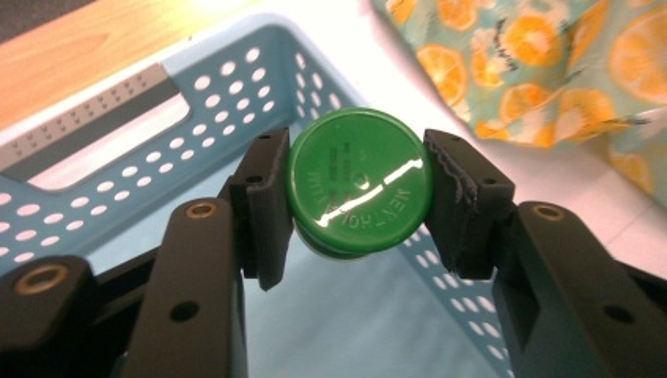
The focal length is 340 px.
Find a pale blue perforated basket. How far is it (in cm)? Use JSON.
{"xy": [236, 77], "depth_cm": 18.5}
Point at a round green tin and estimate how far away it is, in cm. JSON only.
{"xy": [359, 189], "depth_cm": 9.5}
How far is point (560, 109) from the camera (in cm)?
20.0
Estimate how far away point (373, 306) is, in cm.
20.5
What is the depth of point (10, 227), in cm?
16.8
